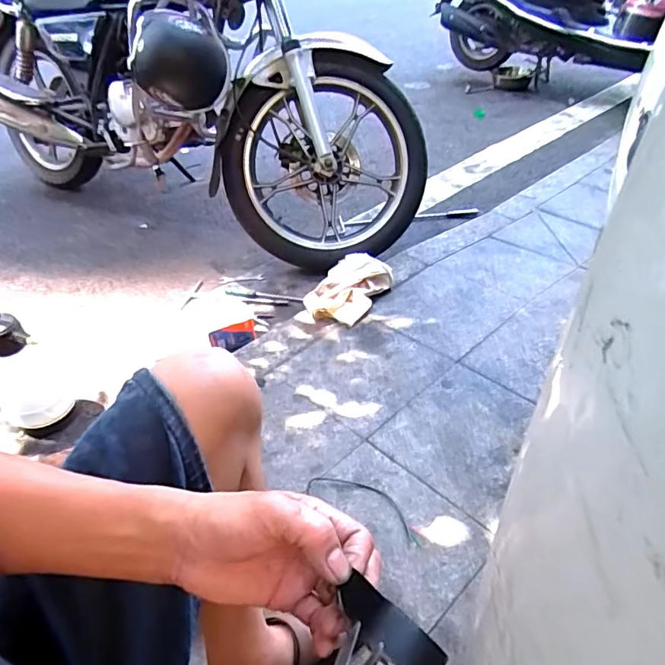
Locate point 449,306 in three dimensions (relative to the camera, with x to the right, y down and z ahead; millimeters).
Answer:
(294, -66, 1291)

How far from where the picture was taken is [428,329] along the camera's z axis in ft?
4.03

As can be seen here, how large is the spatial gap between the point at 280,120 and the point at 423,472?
1044 millimetres

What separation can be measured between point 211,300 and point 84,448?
103.1cm

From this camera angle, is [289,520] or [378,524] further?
[378,524]

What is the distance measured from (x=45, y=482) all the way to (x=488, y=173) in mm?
1928

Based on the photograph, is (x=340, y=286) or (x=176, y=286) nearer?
(x=340, y=286)

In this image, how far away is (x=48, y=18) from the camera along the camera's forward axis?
1553 millimetres

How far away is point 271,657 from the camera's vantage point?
60.6cm

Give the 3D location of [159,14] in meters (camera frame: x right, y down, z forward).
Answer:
(-0.402, -0.740, 1.190)

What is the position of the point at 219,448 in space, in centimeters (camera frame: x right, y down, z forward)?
(-9.5, 9.7, 42.9)

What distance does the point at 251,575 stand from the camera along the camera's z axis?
0.34 m

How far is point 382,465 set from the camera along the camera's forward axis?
940mm

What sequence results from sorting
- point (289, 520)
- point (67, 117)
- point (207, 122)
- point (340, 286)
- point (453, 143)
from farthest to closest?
point (453, 143)
point (67, 117)
point (207, 122)
point (340, 286)
point (289, 520)

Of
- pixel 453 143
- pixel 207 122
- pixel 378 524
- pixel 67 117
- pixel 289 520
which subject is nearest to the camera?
pixel 289 520

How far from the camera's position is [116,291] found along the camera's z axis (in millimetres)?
1497

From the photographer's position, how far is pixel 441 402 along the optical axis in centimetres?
104.0

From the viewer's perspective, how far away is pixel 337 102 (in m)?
2.51

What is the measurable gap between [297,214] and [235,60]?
509 mm

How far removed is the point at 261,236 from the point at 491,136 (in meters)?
1.32

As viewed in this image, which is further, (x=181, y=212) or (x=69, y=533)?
(x=181, y=212)

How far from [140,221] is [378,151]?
1100 mm

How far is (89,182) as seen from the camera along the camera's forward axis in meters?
1.94
